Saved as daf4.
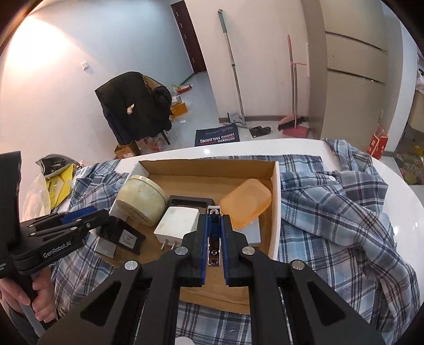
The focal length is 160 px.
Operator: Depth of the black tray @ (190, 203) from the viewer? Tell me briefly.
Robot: Depth: 0.23 meters.
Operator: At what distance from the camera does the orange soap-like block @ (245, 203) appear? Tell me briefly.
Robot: 0.18 meters or so.
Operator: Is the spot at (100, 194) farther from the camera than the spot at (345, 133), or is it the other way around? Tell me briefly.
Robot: The spot at (345, 133) is further away.
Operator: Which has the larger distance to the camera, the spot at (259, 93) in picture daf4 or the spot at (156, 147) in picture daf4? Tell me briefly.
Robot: It's the spot at (156, 147) in picture daf4.
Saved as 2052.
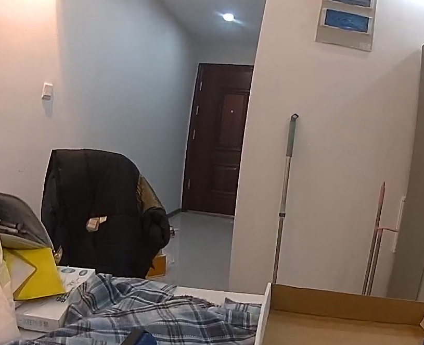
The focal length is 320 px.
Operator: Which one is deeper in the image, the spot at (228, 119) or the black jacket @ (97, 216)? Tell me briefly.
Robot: The spot at (228, 119) is further.
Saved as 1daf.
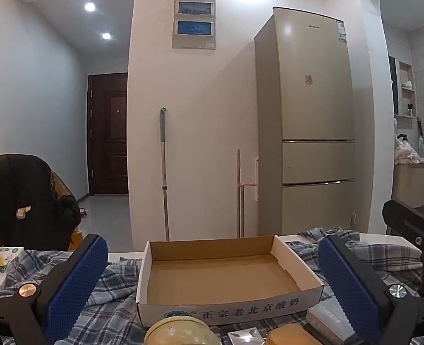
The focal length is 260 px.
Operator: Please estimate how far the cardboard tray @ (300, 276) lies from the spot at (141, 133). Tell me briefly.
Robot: It comes to 1.56 meters.
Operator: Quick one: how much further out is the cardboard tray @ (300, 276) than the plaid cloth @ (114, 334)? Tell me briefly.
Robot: My estimate is 0.11 meters.
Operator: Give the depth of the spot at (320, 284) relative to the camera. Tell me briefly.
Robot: 0.30 meters from the camera.
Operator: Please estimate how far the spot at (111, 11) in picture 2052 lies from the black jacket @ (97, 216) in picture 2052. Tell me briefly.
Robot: About 1.78 meters apart.
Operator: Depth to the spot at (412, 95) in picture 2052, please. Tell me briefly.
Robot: I'd estimate 1.51 meters.
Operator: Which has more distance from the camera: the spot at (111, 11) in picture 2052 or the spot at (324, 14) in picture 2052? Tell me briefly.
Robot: The spot at (111, 11) in picture 2052 is further.
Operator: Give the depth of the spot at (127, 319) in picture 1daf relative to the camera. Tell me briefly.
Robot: I'd say 0.27 meters.
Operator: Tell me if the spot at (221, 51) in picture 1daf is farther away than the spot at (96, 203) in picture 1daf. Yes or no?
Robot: no
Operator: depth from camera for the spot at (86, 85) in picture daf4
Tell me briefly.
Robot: The spot at (86, 85) in picture daf4 sits about 1.20 meters away.
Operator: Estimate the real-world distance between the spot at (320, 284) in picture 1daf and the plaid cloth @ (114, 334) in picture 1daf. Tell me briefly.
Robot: About 0.27 meters apart.
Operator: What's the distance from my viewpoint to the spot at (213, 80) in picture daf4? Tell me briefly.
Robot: Somewhere near 1.34 meters.
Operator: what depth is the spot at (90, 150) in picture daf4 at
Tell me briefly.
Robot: About 1.42 meters.
